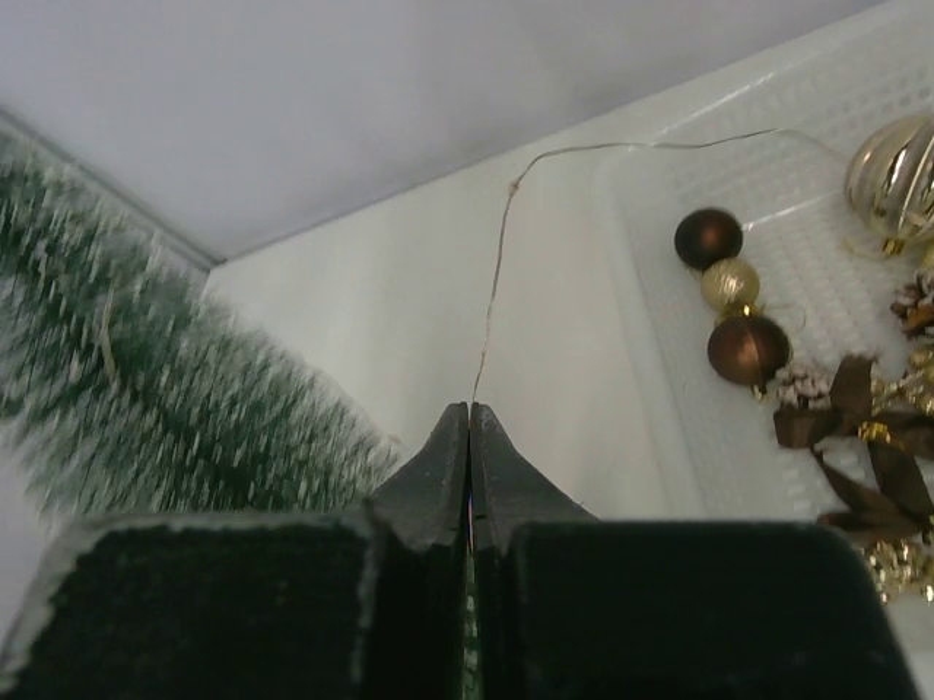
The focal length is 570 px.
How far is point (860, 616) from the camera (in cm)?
3.0
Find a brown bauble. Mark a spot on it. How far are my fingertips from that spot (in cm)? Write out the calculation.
Where the fingertips would meet: at (468, 418), depth ≈ 14.9 cm
Brown bauble: at (708, 236), depth ≈ 40.3 cm
Forward = object depth − fingertip depth = 40.3 − 14.9 = 25.4 cm
Right of the fingertips ≈ 16.8 cm
Down from the fingertips ≈ -10.0 cm
Total distance = √(forward² + right² + down²) = √(25.4² + 16.8² + (-10.0)²) = 32.1 cm
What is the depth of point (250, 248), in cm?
92.3
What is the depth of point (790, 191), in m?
0.419
